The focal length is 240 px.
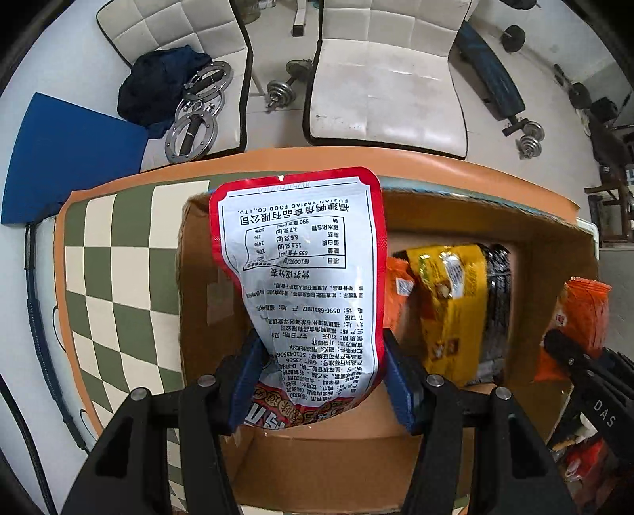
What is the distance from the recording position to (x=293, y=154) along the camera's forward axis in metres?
0.231

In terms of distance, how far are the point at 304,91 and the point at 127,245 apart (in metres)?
1.024

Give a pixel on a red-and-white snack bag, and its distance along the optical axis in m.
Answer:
[305, 273], 0.088 m

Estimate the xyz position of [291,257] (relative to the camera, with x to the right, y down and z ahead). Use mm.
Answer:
(-10, -4, 88)

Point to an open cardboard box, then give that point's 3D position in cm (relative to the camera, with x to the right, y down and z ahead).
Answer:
[336,468], at (1.8, 20.6, 19.0)

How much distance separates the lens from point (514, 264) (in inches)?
8.44

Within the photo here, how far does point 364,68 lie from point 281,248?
2.298ft

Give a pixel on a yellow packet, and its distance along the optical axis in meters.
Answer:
[451, 309], 0.181 meters

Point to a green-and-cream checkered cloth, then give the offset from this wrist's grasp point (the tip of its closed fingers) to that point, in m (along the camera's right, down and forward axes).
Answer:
[115,285], offset (-0.275, -0.013, 0.111)

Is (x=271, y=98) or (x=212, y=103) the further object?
(x=271, y=98)

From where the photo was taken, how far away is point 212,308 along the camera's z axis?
16.4cm

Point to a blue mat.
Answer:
(67, 159)

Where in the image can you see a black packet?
[497,301]

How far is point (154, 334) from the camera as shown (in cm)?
24.4

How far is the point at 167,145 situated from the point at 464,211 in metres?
0.707

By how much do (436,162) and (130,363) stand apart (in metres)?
0.467

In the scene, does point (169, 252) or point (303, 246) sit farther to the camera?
point (169, 252)

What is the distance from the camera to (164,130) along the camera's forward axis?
51.0 centimetres

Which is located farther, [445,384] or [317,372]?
[317,372]

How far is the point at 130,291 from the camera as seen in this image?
241mm

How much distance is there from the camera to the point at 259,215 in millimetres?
89

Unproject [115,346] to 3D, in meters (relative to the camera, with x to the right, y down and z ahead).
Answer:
(-0.298, 0.113, 0.250)

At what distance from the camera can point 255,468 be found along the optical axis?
182 millimetres
